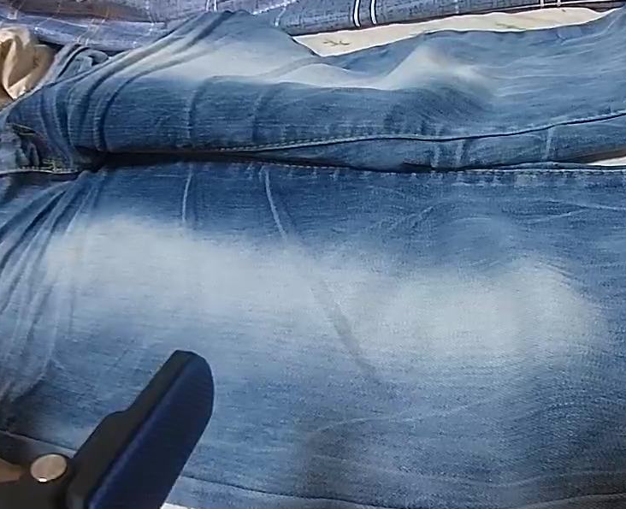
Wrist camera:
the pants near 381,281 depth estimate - 212 mm
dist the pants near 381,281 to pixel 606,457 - 110 mm
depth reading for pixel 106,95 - 300 mm
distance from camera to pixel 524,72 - 299 mm
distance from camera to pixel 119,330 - 227 mm
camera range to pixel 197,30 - 363 mm
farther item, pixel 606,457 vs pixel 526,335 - pixel 526,335
